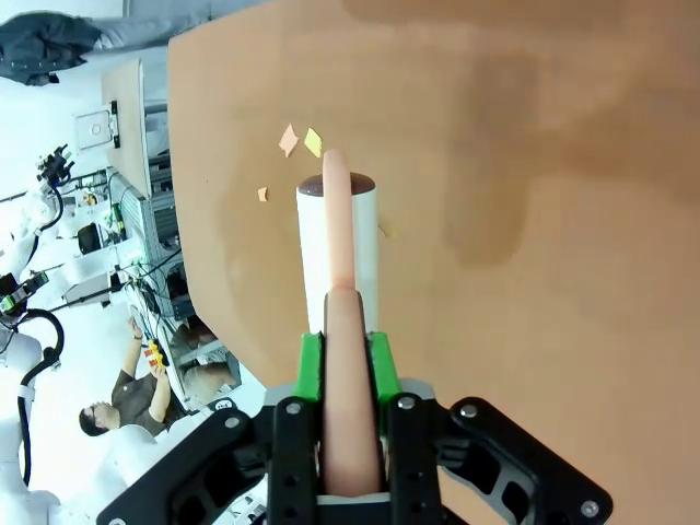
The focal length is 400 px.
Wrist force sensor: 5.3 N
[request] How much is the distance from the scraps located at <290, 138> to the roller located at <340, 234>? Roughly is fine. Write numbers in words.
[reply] Twenty-eight centimetres.
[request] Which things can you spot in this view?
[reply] There is a black and green gripper, a peach-handled tool with a white cylinder, small paper scraps, a brown tabletop, robot arms, cables and a seated person.
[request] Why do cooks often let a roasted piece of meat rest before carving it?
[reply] Resting helps the meat hold on to its juices, so less runs out when it is cut.
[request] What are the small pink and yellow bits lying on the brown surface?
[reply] Small scraps, probably of paper
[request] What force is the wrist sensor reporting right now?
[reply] The wrist sensor is reporting a force of 5.3 N.
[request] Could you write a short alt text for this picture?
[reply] A robot gripper with green pads holds a tool with a peach handle and a white cylinder over a brown surface, with a lab in the background.
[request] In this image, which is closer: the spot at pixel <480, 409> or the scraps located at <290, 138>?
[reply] The spot at pixel <480, 409>.
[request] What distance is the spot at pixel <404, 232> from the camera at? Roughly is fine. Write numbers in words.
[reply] Thirty-three centimetres.
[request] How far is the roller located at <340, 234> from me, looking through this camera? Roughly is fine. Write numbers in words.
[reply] Seventeen centimetres.
